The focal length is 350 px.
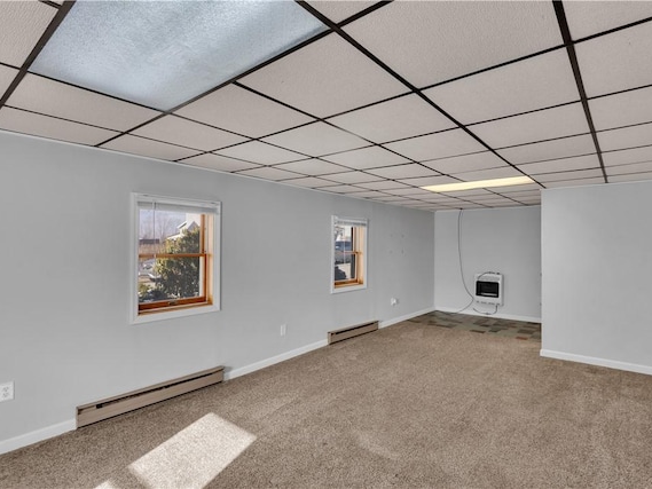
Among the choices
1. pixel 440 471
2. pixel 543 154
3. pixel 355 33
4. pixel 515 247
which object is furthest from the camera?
pixel 515 247

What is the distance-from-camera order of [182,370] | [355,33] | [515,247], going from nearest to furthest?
[355,33] < [182,370] < [515,247]

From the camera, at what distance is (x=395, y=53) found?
1.50m

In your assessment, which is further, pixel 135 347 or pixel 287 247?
pixel 287 247

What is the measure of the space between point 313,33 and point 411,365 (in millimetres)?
4105

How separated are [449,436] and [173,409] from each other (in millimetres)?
2488

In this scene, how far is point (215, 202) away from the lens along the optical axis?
3.94m

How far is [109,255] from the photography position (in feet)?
10.5

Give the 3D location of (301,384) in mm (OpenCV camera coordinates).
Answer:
(-264, 1558, 3941)

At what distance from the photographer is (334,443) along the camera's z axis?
109 inches

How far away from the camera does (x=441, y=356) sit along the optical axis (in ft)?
16.0

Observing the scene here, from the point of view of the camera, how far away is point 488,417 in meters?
3.16

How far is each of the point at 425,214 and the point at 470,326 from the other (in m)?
2.57

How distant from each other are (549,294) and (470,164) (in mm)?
2728

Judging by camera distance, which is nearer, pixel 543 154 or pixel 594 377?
pixel 543 154

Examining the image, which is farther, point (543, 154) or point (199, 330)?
point (199, 330)

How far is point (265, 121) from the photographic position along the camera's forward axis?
7.70 ft

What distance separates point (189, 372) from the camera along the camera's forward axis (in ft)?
12.3

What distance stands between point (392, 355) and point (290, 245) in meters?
2.10

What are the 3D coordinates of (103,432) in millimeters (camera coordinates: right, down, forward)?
(-1821, 1542, 2950)

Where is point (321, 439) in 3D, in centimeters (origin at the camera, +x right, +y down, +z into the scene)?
(-3, 156, 283)

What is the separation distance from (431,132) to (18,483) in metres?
3.62

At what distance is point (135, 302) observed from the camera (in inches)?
132
